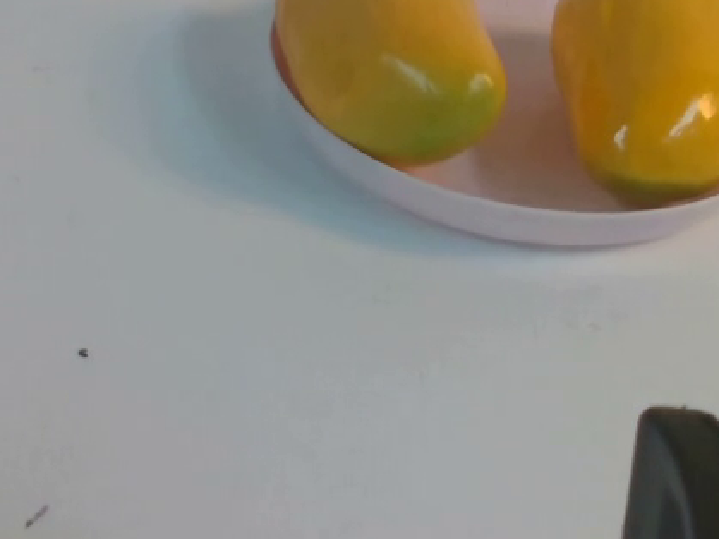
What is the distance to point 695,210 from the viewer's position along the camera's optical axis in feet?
1.059

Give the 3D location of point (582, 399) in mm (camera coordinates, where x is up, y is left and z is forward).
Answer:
(-35, -61, 286)

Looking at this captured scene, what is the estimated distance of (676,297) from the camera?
1.050ft

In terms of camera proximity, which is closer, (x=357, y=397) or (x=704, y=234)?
(x=357, y=397)

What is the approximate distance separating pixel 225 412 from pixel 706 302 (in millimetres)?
151

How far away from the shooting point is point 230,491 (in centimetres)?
25.1

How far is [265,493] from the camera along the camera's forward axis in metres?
0.252

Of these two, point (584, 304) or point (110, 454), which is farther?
point (584, 304)

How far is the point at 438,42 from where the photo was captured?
31.1 centimetres

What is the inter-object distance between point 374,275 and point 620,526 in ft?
0.336

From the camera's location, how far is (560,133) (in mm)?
376

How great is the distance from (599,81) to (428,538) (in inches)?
6.18

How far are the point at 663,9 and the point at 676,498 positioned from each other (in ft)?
0.875

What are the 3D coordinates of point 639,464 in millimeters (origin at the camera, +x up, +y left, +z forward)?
(-20, -29, 109)

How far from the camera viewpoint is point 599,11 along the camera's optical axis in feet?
1.121

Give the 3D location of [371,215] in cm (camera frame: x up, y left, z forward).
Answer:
(1.7, -0.4, 33.5)

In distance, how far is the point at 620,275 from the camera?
1.068 ft

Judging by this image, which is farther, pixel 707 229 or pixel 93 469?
pixel 707 229

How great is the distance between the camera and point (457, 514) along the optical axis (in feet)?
0.832

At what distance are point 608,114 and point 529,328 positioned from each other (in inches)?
2.81

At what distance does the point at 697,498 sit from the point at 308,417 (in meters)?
0.185

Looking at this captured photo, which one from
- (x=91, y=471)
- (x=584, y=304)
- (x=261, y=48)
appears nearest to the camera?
(x=91, y=471)

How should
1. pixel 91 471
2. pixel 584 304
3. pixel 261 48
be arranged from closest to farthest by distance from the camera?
1. pixel 91 471
2. pixel 584 304
3. pixel 261 48
